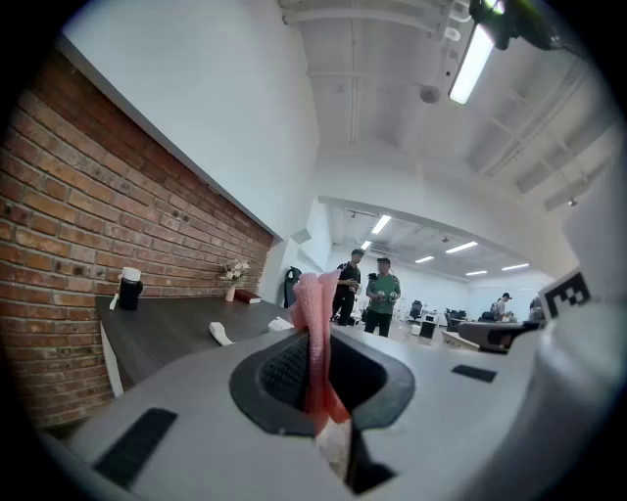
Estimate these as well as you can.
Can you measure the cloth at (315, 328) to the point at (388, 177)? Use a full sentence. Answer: Going straight from the cloth at (315, 328) to the point at (388, 177) covers 2.212 meters.
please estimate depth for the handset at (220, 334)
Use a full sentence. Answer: The camera is separated from the handset at (220, 334) by 0.476 meters.
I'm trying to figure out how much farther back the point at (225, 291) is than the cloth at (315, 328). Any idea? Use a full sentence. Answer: Measured from the camera, the point at (225, 291) sits behind the cloth at (315, 328) by 0.969 meters.
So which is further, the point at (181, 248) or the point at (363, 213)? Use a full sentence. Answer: Between the point at (181, 248) and the point at (363, 213), the object deeper in the scene is the point at (363, 213).
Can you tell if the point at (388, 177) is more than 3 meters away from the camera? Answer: no
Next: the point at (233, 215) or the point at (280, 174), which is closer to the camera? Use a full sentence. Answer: Depth-wise, of the point at (233, 215) and the point at (280, 174), the nearer is the point at (233, 215).
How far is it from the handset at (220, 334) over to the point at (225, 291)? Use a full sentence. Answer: A string stretched from the handset at (220, 334) to the point at (225, 291) would measure 0.691 meters.
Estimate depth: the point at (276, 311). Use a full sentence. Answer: The point at (276, 311) is at a depth of 1.094 meters.
